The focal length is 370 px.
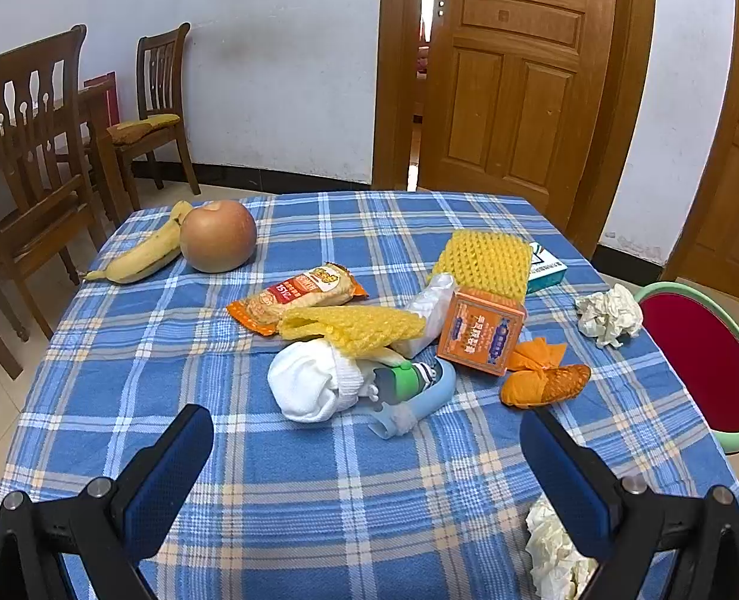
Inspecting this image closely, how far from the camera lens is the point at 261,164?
5.346ft

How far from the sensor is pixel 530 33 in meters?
1.086

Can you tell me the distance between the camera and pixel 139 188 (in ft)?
5.924

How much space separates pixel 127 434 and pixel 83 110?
3.978 feet

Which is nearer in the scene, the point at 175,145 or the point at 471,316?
the point at 471,316

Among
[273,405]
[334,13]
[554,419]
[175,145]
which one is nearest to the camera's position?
[554,419]

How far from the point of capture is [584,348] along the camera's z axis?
10.57 inches

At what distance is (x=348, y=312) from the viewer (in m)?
0.215

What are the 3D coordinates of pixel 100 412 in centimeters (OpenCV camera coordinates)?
(-19.0, 7.9, 19.8)

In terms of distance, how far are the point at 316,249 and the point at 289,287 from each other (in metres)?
0.088

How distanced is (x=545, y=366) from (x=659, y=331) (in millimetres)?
326

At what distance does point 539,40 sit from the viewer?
3.565 ft

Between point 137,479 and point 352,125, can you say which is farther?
point 352,125

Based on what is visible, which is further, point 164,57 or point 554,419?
point 164,57

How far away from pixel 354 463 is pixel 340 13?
1.470 metres

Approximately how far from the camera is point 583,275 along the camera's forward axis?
0.350 m

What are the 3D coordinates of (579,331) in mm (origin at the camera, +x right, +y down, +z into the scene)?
(183, 27, 281)

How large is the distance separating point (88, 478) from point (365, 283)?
269 millimetres

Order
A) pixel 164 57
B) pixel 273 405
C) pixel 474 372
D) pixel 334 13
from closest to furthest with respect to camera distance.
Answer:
pixel 273 405
pixel 474 372
pixel 334 13
pixel 164 57

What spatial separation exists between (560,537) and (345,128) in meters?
1.511

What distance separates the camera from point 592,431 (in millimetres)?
207

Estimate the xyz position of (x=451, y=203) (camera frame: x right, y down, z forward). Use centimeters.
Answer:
(10.5, -12.5, 45.5)

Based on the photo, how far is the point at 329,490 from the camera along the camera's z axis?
0.594 ft
